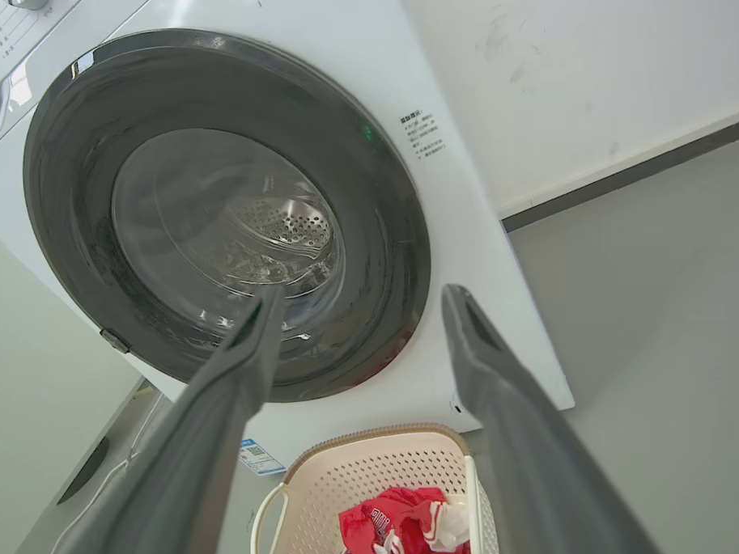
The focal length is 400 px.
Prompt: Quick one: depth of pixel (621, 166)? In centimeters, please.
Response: 96.6 centimeters

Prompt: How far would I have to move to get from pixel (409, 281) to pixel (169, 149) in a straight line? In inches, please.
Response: 12.2 inches

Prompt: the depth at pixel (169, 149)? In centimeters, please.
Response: 44.7 centimeters

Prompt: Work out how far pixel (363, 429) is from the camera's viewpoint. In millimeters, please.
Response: 682 millimeters

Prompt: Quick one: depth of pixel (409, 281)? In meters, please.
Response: 0.451 meters

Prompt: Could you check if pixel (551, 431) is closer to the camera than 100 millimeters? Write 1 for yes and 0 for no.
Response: 1

